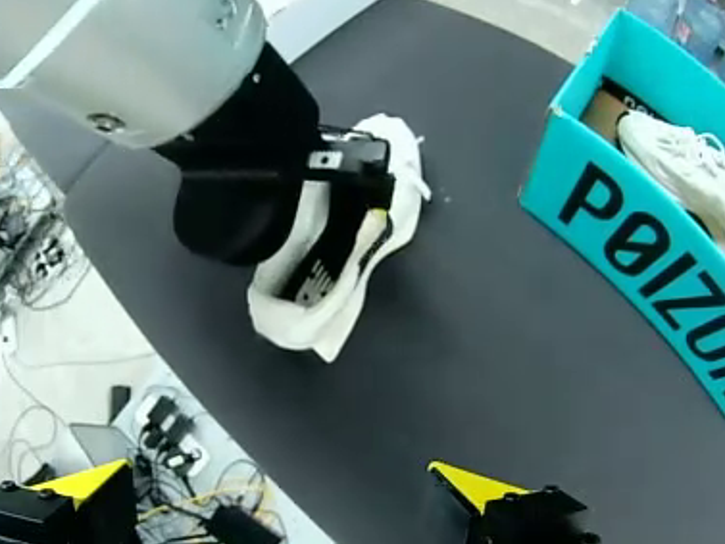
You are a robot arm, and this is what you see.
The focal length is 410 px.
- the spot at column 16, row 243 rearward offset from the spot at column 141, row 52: 1301 millimetres
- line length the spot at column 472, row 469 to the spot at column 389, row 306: 186 millimetres
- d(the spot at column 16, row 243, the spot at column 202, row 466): 1448 millimetres
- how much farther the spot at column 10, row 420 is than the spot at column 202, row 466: 233 millimetres
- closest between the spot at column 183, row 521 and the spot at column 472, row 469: the spot at column 472, row 469
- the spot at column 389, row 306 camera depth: 419 millimetres
